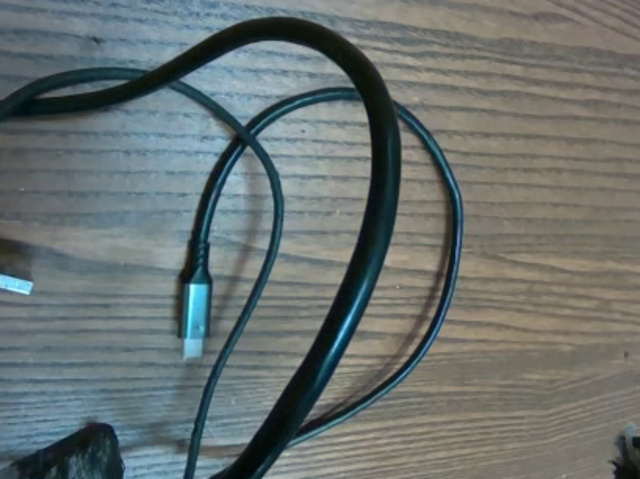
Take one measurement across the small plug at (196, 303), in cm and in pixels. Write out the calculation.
Actual size ≈ 3.7 cm
Edge pixels: (192, 358), (199, 264)
Size in the image = √((199 - 192)² + (358 - 264)²) = 94 px
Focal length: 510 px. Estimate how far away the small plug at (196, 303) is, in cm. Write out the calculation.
Distance = focal length · actual size / size in the image = 510 · 3.7 / 94 = 20.1 cm
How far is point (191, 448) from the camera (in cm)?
19.9
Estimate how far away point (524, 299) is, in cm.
27.5
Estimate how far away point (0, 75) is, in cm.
15.0
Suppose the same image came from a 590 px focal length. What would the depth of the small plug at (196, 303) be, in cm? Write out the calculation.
Distance = focal length · actual size / size in the image = 590 · 3.7 / 94 = 23.2 cm
